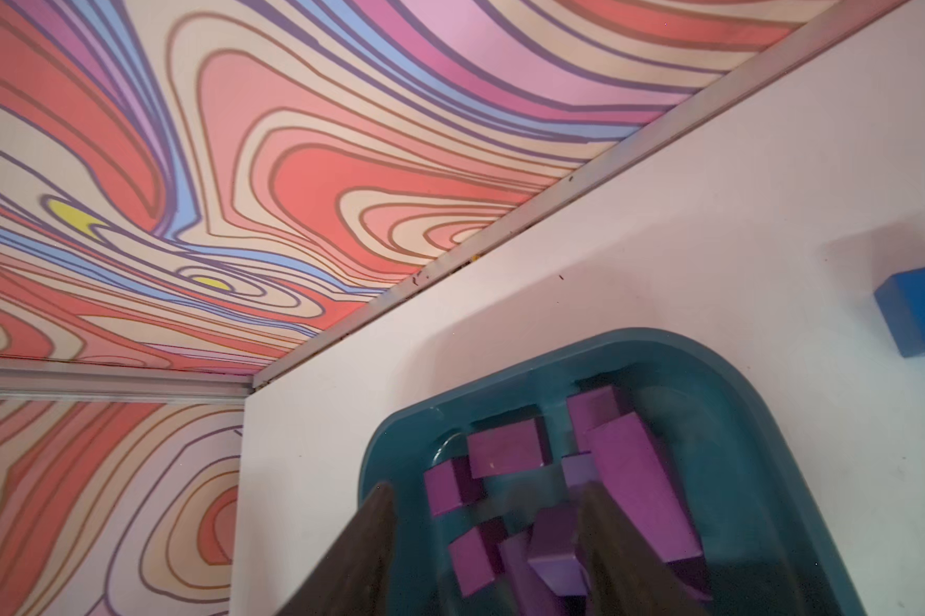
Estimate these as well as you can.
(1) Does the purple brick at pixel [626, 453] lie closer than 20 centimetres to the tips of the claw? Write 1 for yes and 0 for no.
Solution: 1
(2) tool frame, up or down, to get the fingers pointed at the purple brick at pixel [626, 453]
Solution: down
